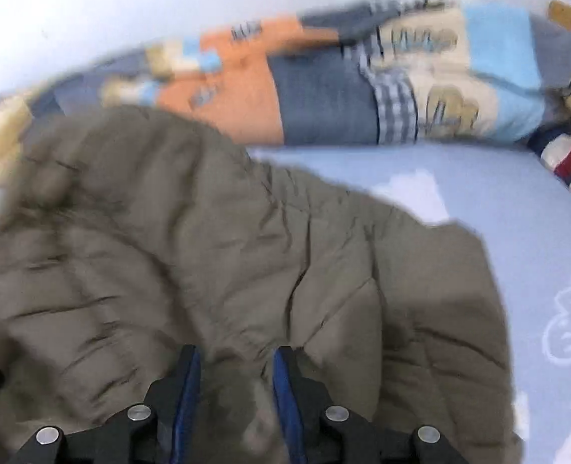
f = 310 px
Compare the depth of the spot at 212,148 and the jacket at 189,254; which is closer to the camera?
jacket at 189,254
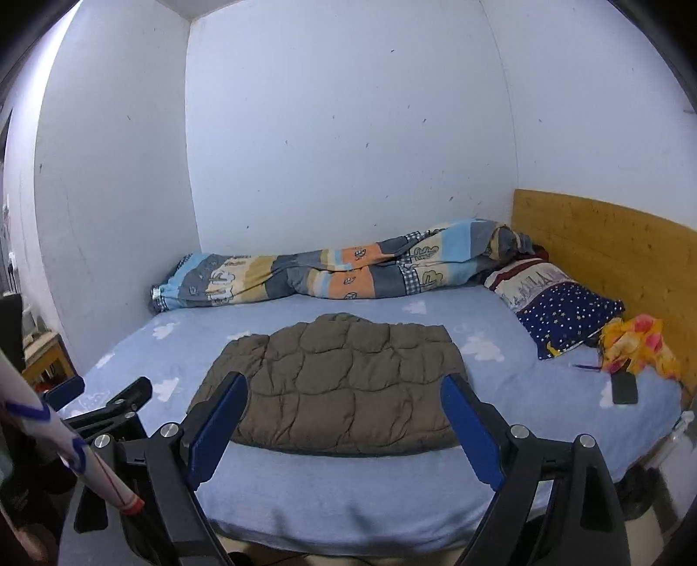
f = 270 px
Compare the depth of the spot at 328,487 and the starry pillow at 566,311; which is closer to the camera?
spot at 328,487
